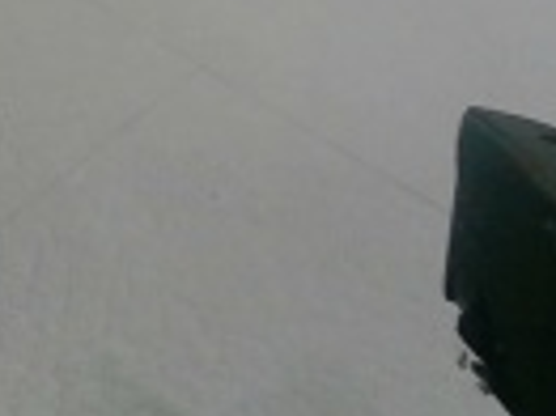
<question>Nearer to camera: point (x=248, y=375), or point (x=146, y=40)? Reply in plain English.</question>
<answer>Should be point (x=248, y=375).</answer>
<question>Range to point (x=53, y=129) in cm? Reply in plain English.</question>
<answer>Maybe 18.4 centimeters.</answer>
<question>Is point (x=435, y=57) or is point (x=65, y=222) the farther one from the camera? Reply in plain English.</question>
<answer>Point (x=435, y=57) is farther.</answer>
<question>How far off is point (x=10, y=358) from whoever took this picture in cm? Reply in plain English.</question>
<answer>Roughly 15.1 centimeters.</answer>
